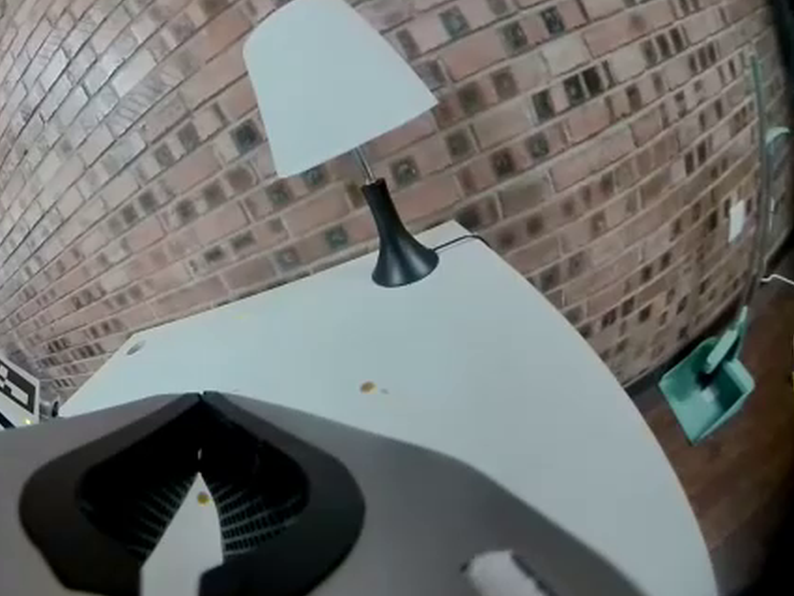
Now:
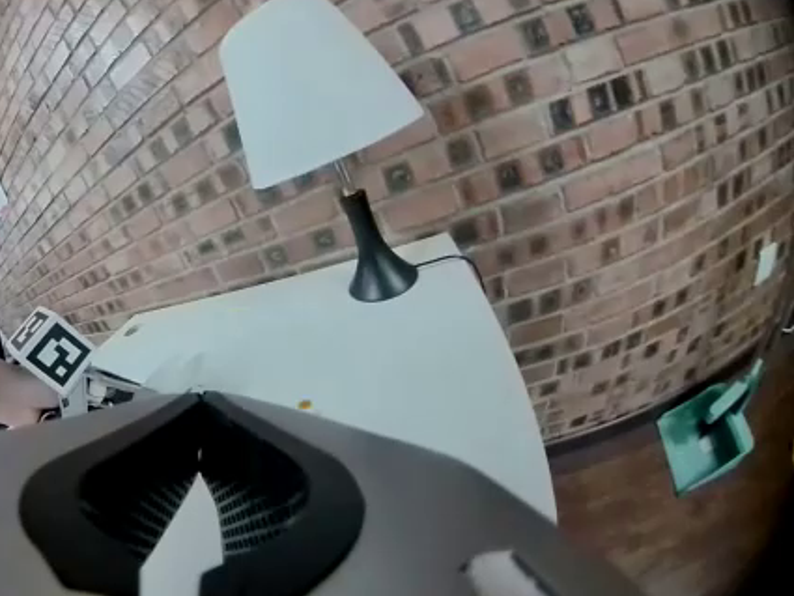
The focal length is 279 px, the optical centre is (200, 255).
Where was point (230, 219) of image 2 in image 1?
[240, 223]
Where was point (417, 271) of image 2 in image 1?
[436, 254]
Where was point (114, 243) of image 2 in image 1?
[112, 258]
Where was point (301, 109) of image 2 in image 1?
[336, 94]
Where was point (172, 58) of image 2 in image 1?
[179, 64]
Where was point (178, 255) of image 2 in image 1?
[183, 265]
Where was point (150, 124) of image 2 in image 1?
[154, 130]
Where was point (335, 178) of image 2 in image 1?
[350, 171]
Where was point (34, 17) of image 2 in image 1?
[30, 27]
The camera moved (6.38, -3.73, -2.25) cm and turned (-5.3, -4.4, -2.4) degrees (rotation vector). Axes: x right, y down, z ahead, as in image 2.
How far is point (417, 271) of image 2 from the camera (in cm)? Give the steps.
In image 1: (436, 254)
Lens distortion: too large to triangulate
Depth by eye ≈ 32.1 cm
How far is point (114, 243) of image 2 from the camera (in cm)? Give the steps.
In image 1: (112, 258)
Lens distortion: small
Corrected for the turn = (112, 258) rotated by (5.3, 4.4, 2.4) degrees = (135, 229)
Shift in x = 135 - 114 = 21 px
Pixels from centre = 135 - 200 = -65 px
Depth = (focal length × move right - pixels from centre × move ahead) / shift = (279 × 6.38 - (-65) × (-2.25)) / 21 = (1780.02 - 146.25) / 21 = 1633.77 / 21 = 77.8 cm
